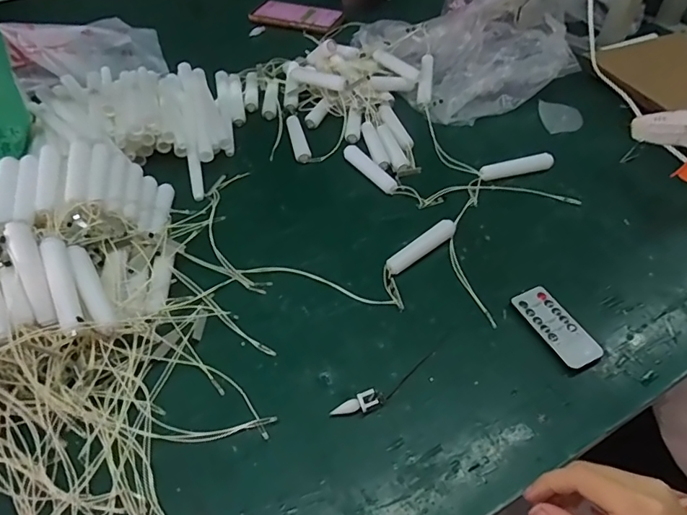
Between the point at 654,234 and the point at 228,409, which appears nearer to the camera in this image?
the point at 228,409

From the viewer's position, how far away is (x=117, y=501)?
347mm

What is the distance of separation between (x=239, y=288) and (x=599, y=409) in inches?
13.26

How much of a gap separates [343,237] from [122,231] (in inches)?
8.70

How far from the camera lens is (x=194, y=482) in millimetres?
356

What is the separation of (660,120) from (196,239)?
1.769 ft

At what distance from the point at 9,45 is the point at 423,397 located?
30.35 inches

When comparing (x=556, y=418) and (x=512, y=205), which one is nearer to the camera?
(x=556, y=418)

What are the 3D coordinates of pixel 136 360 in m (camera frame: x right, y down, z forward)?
(-0.176, 0.087, 0.407)

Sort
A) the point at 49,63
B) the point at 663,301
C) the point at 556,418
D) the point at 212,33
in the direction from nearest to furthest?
the point at 556,418 → the point at 663,301 → the point at 49,63 → the point at 212,33

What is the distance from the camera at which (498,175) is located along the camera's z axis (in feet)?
1.903

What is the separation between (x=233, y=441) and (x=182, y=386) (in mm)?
68

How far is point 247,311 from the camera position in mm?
456

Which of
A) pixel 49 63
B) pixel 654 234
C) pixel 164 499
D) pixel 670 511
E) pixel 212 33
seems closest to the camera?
pixel 670 511

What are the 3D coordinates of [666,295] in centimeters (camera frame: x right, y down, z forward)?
(31.7, 3.7, 47.0)

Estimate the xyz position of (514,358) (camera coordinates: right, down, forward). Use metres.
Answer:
(0.149, 0.088, 0.418)

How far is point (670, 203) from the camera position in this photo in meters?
0.562

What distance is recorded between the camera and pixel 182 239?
1.606 feet

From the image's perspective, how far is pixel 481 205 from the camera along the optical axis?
1.810 feet

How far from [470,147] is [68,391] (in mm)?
518

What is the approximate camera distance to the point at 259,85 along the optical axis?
718mm

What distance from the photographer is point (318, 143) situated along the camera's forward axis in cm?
63.3
